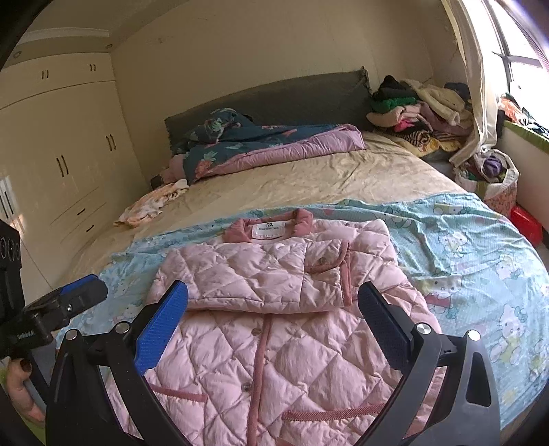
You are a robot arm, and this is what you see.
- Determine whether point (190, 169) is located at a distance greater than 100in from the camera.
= Nope
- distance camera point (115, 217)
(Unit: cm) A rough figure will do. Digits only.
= 195
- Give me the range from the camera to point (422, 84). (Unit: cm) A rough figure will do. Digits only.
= 118
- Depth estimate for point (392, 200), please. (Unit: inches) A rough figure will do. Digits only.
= 23
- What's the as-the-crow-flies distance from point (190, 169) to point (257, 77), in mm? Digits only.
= 1246
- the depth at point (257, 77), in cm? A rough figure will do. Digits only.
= 175
